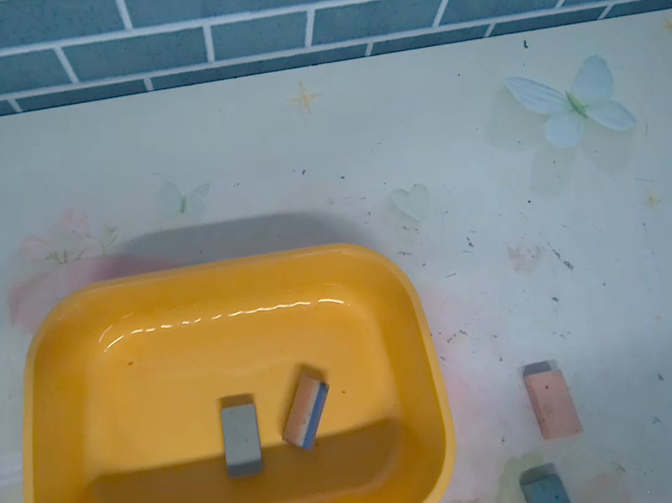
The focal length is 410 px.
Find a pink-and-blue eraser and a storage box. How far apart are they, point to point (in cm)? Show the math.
Pink-and-blue eraser: pixel (306, 408), depth ≈ 27.9 cm
Storage box: pixel (166, 362), depth ≈ 30.0 cm
Gap across the image ≈ 10.5 cm
Depth gap = 30.0 - 27.9 = 2.1 cm
Straight-line distance = √(gap across the image² + depth gap²) = √(10.5² + 2.1²) = 10.7 cm
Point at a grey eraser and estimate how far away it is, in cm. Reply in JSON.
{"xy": [241, 434], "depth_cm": 27.7}
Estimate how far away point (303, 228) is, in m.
0.337
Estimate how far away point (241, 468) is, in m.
0.274
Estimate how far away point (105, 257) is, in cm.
32.8
